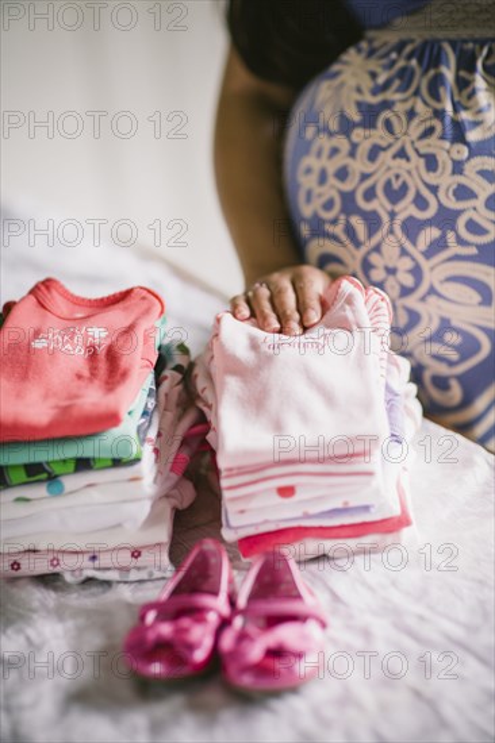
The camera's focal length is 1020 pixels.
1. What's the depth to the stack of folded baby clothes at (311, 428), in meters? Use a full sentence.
The distance from the camera to the stack of folded baby clothes at (311, 428) is 0.763m.
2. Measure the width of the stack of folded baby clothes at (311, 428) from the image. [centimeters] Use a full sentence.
The physical width of the stack of folded baby clothes at (311, 428) comes out to 15.5cm.
